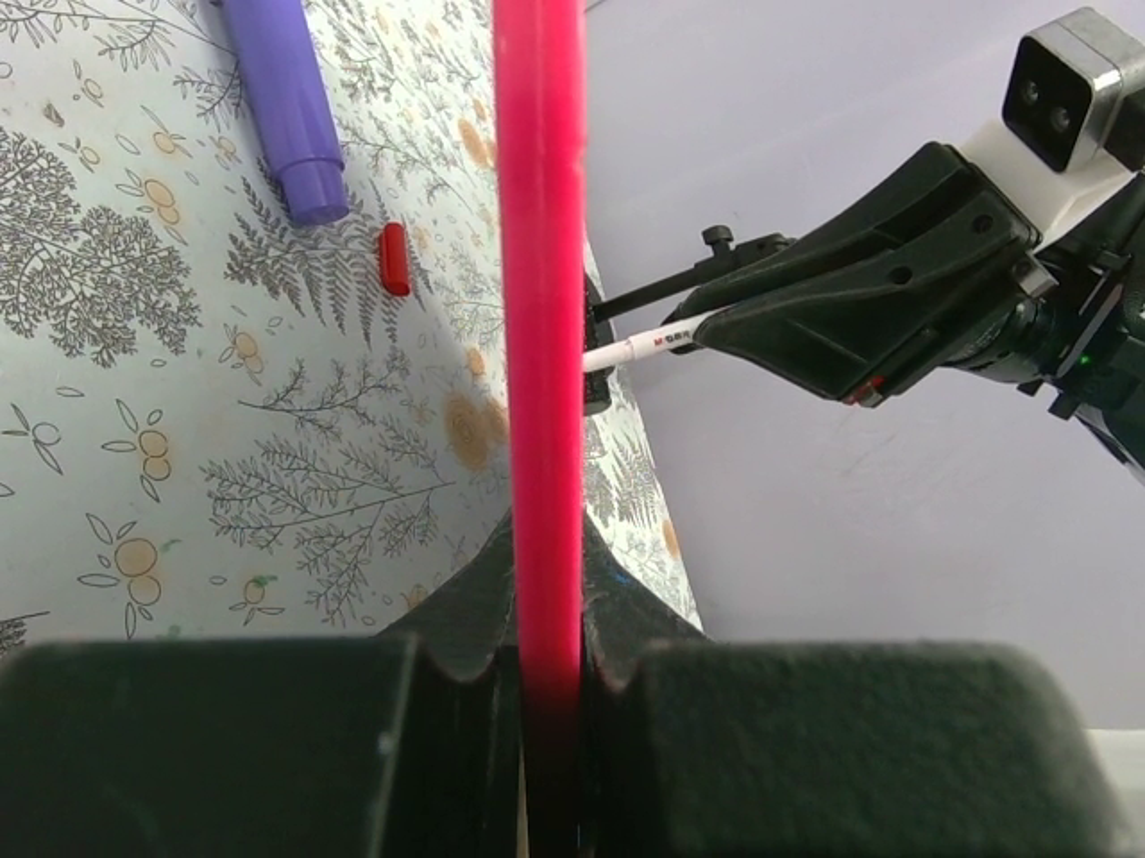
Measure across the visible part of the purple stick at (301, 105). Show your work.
Actual span: about 3.2 cm
Endpoints: (254, 118), (327, 98)
Span in pixels = sqrt((327 - 254)^2 + (118 - 98)^2) = 76 px
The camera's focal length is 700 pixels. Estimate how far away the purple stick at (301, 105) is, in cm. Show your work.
Distance from the camera = focal length * actual span / span in pixels = 700 * 3.2 / 76 = 29.5 cm
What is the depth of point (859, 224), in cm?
29.1
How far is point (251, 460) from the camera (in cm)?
25.1
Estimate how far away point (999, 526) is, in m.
0.660
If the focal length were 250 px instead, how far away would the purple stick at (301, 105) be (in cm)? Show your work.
Distance from the camera = focal length * actual span / span in pixels = 250 * 3.2 / 76 = 10.5 cm
